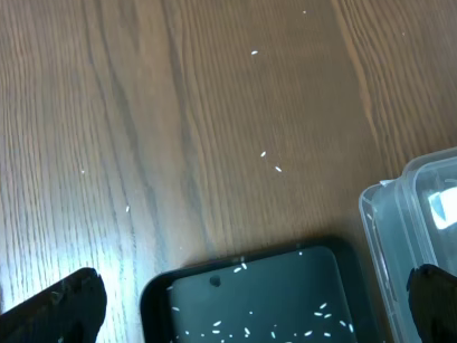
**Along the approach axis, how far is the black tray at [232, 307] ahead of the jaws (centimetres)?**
16 centimeters

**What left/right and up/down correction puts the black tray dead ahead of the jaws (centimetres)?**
Left: 2 centimeters; down: 19 centimeters

